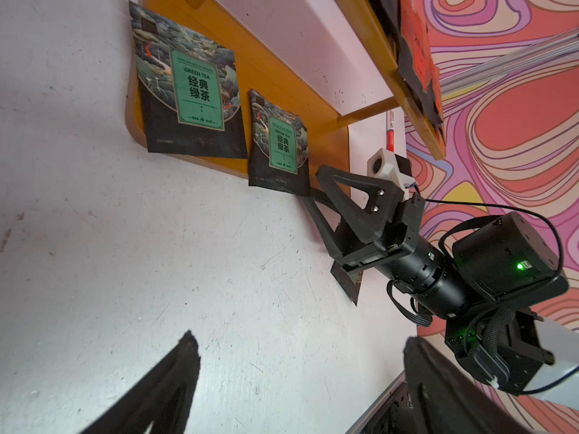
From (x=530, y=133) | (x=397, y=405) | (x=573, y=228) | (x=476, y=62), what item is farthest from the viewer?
(x=476, y=62)

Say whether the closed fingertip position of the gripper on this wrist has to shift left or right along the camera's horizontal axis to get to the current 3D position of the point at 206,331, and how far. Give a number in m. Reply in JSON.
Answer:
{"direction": "left", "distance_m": 0.068}

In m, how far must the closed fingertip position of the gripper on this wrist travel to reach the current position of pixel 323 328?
0.228

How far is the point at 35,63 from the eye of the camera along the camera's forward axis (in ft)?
0.431

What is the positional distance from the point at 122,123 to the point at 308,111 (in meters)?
0.207

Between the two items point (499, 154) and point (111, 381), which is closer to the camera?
point (111, 381)

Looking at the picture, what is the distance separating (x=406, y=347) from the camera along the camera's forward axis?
0.307 ft

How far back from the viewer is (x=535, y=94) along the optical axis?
585 millimetres

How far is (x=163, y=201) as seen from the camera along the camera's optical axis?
17.4 centimetres

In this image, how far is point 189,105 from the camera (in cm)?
17.9

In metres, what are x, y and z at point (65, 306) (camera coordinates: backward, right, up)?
(-0.133, -0.116, -0.044)

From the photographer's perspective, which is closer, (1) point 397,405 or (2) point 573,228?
(1) point 397,405

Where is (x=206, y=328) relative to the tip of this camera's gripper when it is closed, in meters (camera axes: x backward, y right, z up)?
(-0.094, -0.068, -0.031)

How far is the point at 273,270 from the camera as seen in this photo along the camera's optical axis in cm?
24.9

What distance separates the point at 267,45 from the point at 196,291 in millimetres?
253

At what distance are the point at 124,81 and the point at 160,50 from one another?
0.030 m

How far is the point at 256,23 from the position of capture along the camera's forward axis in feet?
0.854

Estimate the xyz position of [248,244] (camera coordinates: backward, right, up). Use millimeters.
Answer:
(-227, -37, -23)

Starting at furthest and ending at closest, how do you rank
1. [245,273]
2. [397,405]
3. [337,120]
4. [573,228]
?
[573,228] > [397,405] > [337,120] > [245,273]

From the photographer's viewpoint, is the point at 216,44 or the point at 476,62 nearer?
the point at 216,44

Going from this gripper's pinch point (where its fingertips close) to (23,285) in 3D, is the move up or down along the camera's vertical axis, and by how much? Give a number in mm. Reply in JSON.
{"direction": "up", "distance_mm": 19}

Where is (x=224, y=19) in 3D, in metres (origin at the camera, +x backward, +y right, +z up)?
(-0.216, -0.057, 0.165)

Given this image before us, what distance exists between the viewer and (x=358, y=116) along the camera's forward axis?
13.13 inches

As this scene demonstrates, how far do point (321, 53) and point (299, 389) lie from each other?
421mm

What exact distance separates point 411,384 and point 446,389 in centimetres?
2.5

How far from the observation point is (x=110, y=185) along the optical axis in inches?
5.98

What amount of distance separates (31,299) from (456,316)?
1.089ft
